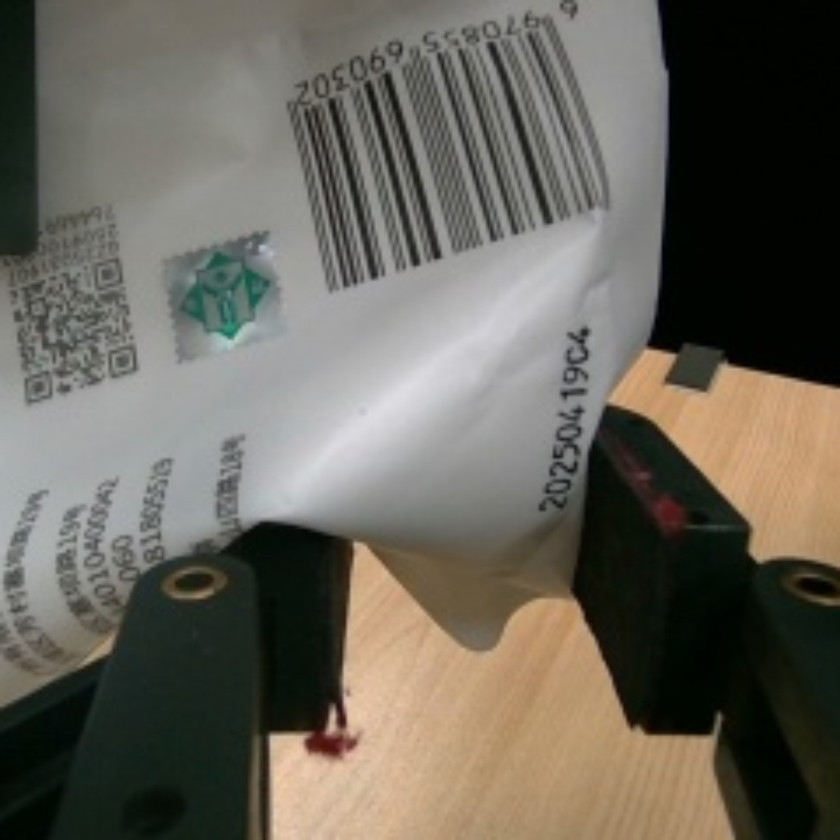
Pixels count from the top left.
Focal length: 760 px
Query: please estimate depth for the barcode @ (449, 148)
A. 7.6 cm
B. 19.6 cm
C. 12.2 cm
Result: A
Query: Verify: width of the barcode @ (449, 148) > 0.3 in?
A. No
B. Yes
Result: B
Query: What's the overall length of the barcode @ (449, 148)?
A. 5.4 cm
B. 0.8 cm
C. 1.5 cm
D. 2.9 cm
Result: D
